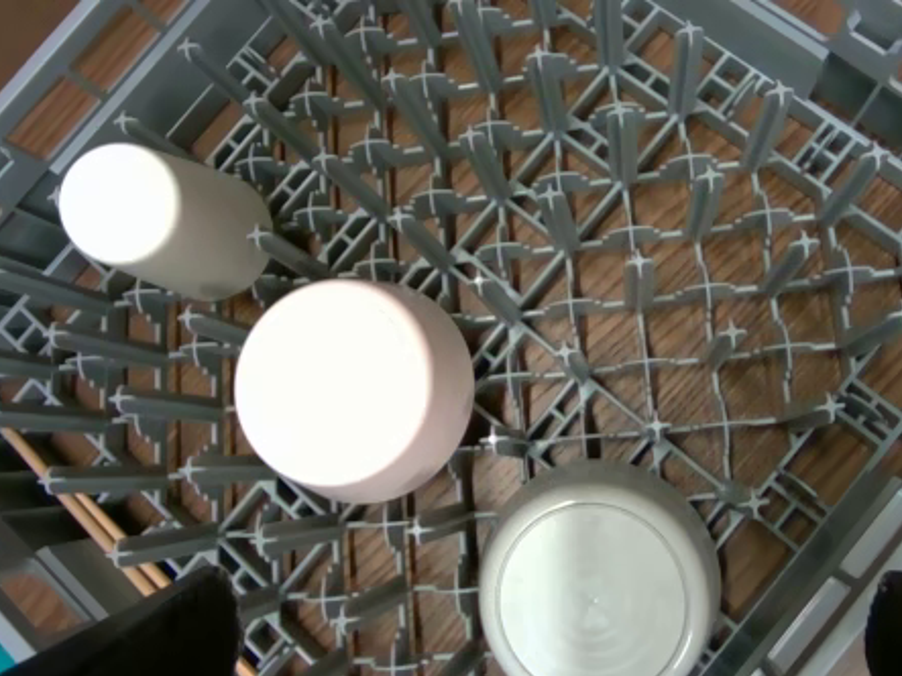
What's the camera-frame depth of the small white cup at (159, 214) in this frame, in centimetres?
Roughly 30.4 cm
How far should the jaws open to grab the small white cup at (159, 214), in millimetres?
Roughly 60 mm
